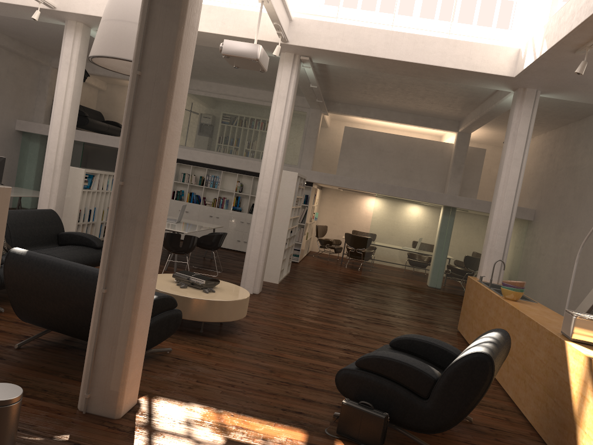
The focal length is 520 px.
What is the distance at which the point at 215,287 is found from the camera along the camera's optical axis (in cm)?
809

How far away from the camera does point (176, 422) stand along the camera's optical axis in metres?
4.75

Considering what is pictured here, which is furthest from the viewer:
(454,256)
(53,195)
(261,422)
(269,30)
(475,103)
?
(454,256)

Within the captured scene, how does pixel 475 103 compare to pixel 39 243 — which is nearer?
pixel 39 243

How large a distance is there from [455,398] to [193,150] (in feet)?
43.5

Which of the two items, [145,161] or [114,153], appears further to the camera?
[114,153]

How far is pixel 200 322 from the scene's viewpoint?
8094mm

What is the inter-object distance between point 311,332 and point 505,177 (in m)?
4.93

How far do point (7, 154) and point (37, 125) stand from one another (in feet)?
4.53

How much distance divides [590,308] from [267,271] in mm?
6802

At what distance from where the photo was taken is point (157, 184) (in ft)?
14.8

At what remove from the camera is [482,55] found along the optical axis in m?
9.47

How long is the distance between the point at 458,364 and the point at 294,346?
333 cm

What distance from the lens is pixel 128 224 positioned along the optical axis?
451 cm

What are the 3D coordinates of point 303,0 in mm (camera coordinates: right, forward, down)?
(147, 10840, -4612)

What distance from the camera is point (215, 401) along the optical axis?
5333mm

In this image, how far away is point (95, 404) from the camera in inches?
181

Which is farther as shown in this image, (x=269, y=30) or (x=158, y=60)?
(x=269, y=30)

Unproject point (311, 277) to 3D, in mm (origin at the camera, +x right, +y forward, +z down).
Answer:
(421, 14358, 1521)

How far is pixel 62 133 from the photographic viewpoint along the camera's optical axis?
11.3 meters

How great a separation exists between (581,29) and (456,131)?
31.9 feet

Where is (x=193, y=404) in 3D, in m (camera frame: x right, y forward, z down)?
(-1.03, 5.17, 1.81)

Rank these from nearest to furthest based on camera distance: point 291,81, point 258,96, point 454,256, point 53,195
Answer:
point 291,81, point 53,195, point 454,256, point 258,96
